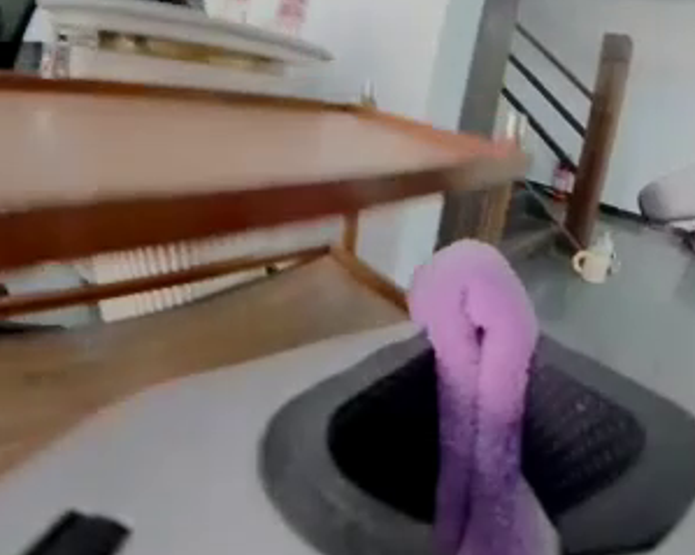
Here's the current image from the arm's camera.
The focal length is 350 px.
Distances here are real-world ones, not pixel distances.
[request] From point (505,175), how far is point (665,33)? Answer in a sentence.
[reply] A straight line from point (505,175) to point (665,33) would be 2.854 m long.
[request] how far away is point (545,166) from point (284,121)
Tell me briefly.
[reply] Straight-line distance, point (284,121) to point (545,166): 2.985 m.
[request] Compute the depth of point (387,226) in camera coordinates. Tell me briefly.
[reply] The depth of point (387,226) is 0.709 m.
